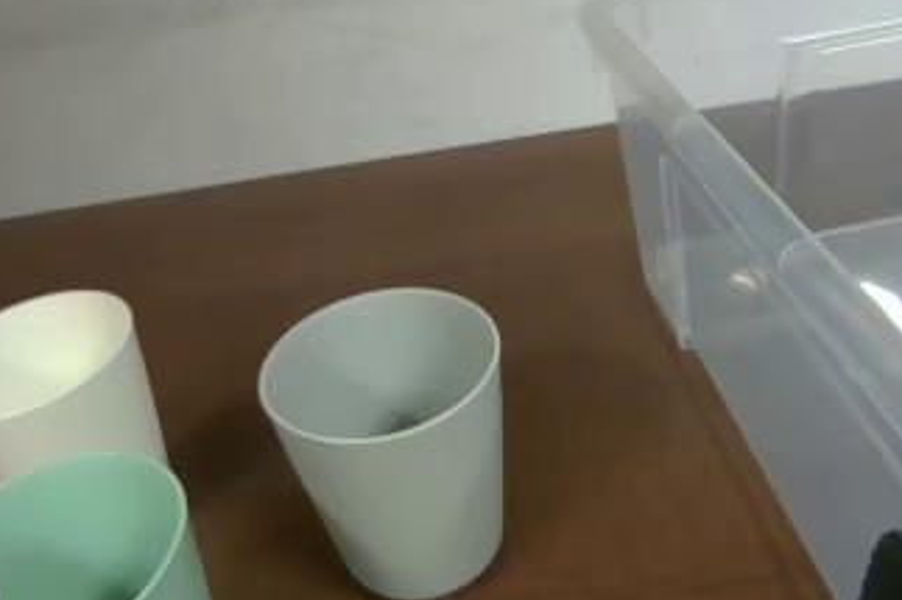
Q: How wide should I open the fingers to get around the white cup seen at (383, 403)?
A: 2.6 inches
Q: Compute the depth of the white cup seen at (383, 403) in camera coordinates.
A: 13.1 inches
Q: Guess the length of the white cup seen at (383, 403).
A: 3.9 inches
